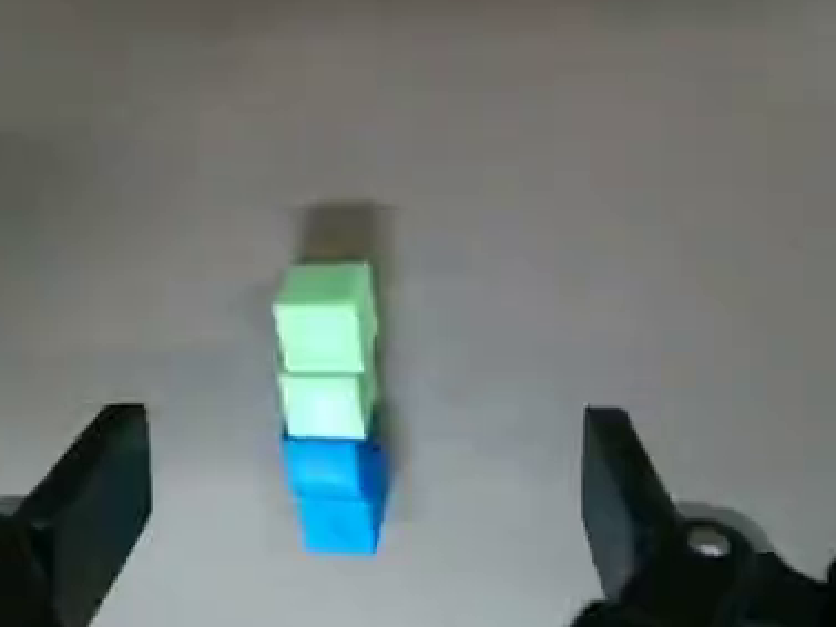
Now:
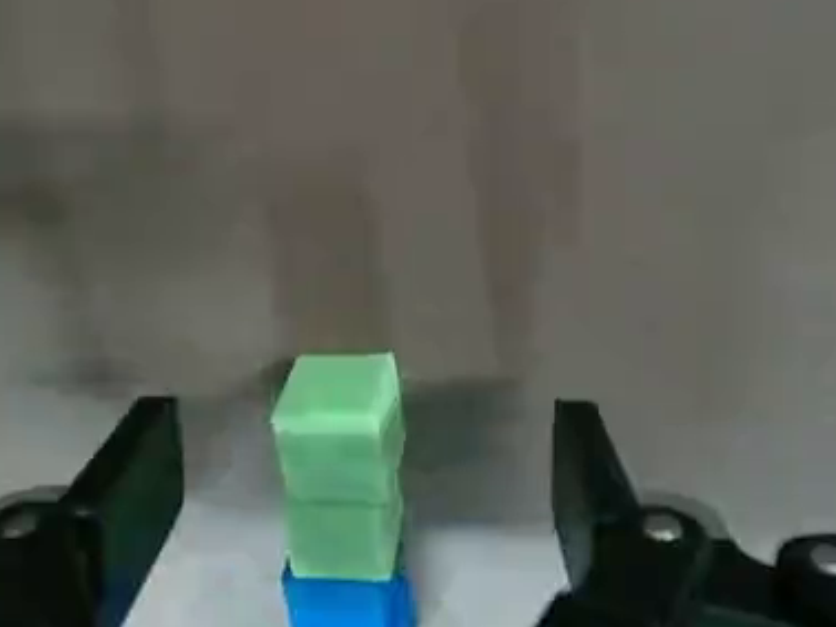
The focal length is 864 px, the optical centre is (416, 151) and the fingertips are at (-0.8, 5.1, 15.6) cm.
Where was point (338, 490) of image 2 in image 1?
[323, 364]
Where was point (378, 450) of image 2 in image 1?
[355, 331]
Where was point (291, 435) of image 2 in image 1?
[286, 321]
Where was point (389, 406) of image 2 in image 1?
[364, 299]
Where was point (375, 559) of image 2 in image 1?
[354, 420]
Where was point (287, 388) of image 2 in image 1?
[281, 288]
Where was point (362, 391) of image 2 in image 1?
[342, 289]
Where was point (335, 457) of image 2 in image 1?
[321, 338]
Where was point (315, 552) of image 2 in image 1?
[306, 415]
